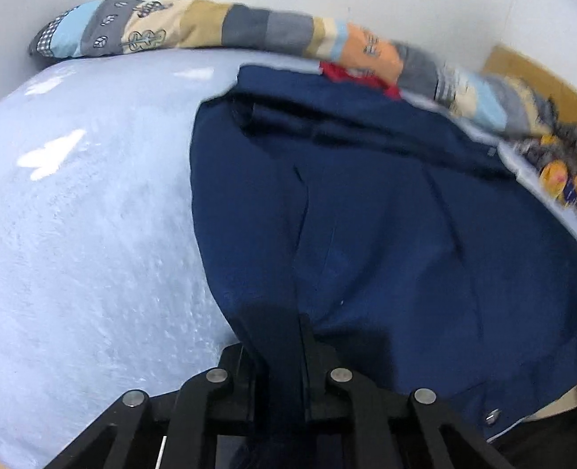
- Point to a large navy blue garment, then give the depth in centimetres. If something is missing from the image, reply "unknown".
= (381,210), 20.8 cm
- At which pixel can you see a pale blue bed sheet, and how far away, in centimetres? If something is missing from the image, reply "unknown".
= (69,228), 16.7 cm
